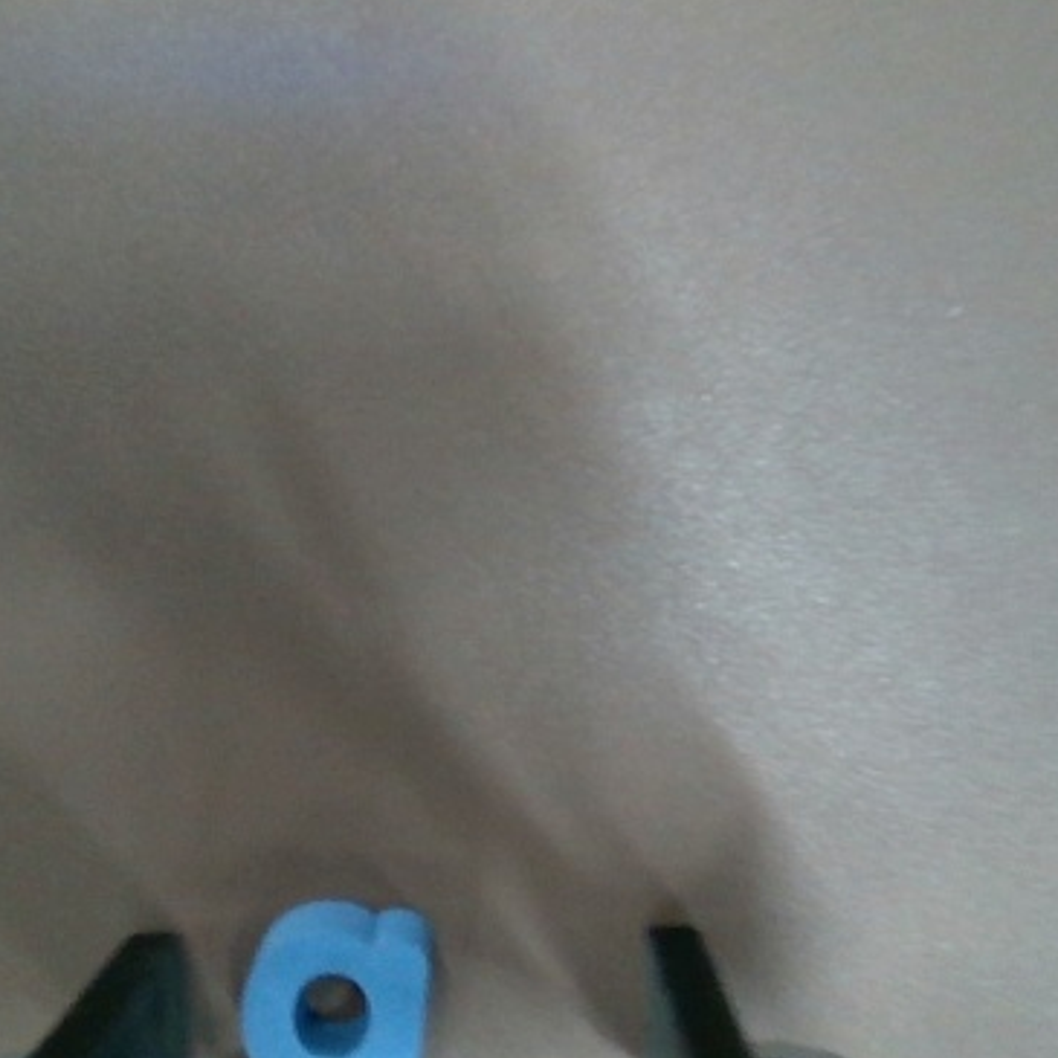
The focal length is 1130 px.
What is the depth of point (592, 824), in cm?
14.6
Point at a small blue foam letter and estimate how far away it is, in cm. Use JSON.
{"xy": [337, 995], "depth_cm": 14.8}
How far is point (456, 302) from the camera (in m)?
0.137
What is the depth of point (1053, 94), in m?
0.134
